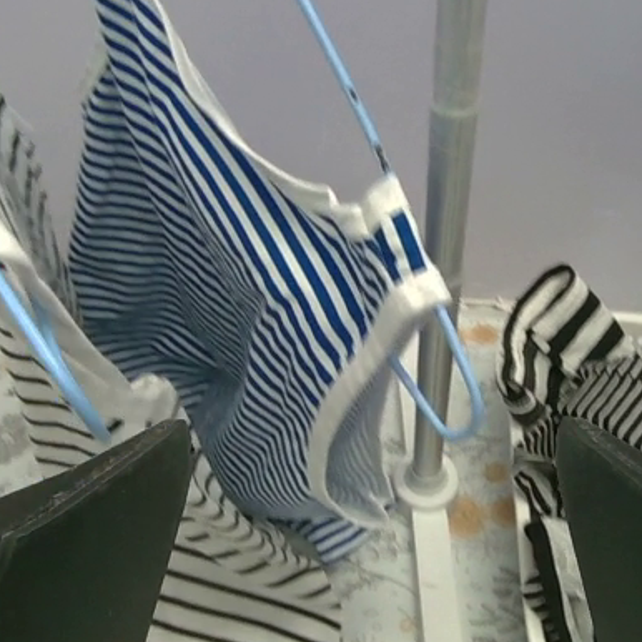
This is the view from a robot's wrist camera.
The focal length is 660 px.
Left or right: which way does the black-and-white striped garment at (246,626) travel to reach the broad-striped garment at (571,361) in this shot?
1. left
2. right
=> 2. right
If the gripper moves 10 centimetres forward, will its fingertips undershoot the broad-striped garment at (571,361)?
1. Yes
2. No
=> 1. Yes
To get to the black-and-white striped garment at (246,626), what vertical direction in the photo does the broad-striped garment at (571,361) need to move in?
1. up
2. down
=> 2. down
